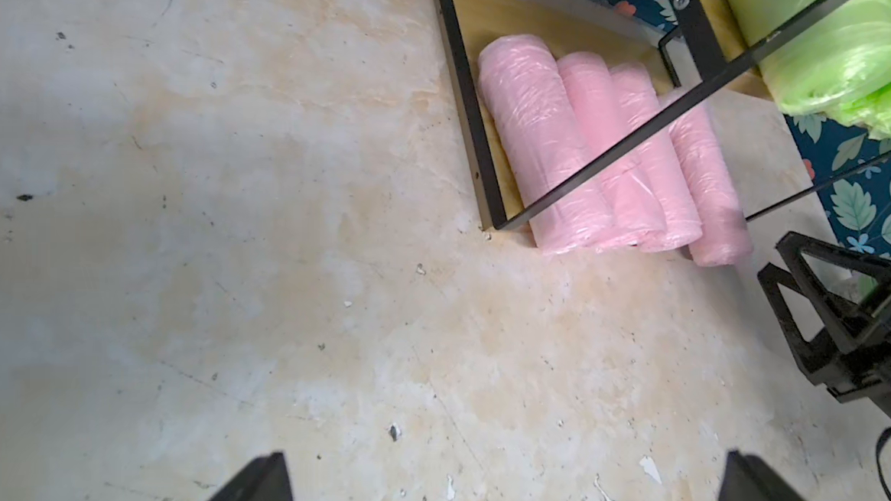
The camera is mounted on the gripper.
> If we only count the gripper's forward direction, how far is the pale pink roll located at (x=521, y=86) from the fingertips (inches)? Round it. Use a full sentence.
To be level with the pale pink roll located at (x=521, y=86), the gripper must still advance 10 inches.
